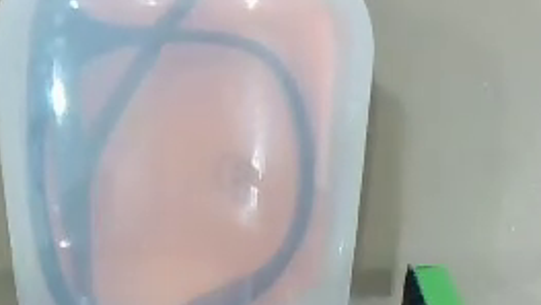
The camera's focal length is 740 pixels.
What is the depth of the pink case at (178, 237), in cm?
13.8
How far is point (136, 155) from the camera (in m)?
0.128
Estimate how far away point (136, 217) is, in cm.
13.1
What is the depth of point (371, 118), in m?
0.147
